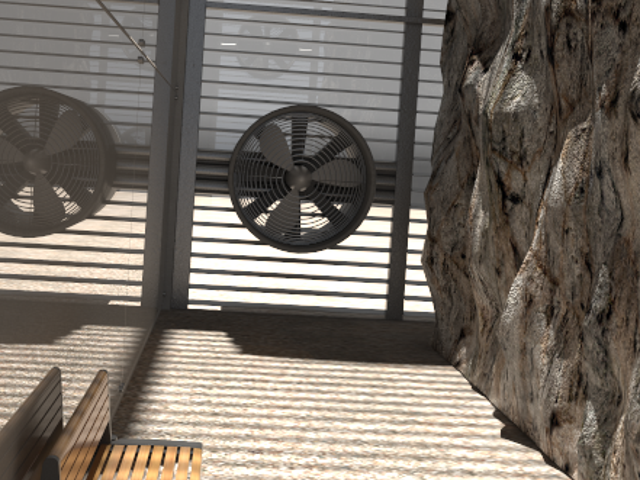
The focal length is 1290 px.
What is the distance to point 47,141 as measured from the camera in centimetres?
460

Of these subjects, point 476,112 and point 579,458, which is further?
point 476,112

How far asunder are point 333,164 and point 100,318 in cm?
730

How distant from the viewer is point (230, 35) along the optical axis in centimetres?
1499

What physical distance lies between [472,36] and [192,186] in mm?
4074

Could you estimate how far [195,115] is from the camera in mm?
15086

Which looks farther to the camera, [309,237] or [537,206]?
[309,237]

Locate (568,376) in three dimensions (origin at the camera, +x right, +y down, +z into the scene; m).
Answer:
(1.56, 0.86, 8.10)

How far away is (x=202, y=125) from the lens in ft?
50.0

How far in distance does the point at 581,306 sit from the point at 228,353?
15.4 ft

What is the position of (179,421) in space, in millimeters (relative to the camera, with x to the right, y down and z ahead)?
(-967, 1246, 8932)

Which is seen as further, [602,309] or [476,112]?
[476,112]

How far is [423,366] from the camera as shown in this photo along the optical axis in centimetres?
1203

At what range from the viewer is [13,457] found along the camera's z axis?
431 cm

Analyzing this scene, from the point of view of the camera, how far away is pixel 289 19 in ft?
49.9

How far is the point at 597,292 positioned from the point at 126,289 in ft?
10.8

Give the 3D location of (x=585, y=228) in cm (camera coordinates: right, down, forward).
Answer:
(166, -7, 800)

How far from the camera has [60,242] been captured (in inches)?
203

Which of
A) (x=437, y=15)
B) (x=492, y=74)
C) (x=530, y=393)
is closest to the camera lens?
(x=530, y=393)

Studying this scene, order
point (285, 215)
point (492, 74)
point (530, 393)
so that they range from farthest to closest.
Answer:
point (285, 215), point (492, 74), point (530, 393)

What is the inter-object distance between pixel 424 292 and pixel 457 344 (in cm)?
332

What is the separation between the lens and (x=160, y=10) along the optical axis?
35.4ft

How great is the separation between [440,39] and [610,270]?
8.33 m
